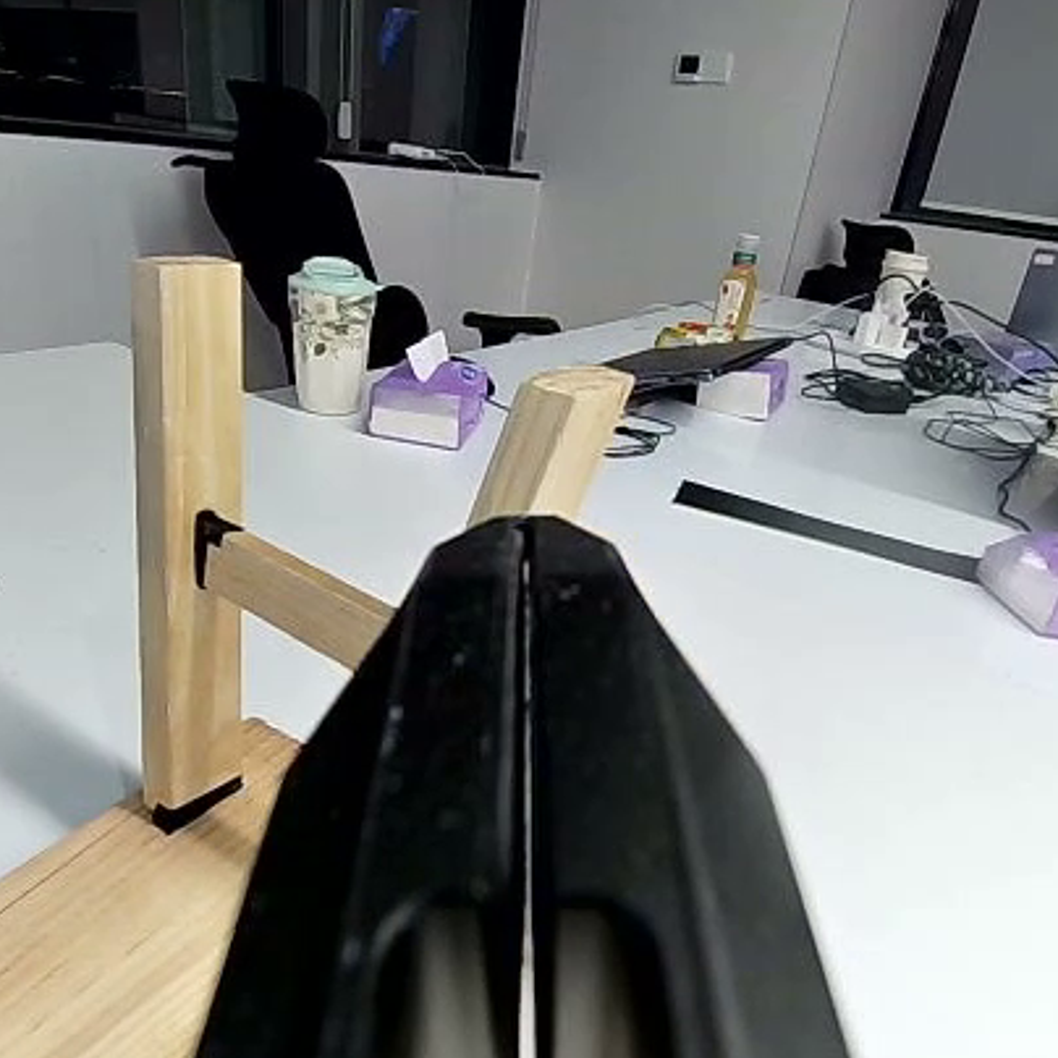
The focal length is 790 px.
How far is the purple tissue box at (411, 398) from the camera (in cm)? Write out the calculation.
Actual size ~ 10.4 cm
Edge pixels: (373, 393), (482, 409)
Size in pixels = sqrt((482 - 373)**2 + (409 - 393)**2) = 110 px
Distance = focal length * actual size / size in pixels = 790 * 10.4 / 110 = 74.7 cm
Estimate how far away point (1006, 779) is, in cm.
42.1
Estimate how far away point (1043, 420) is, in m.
1.12
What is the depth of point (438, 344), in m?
0.79
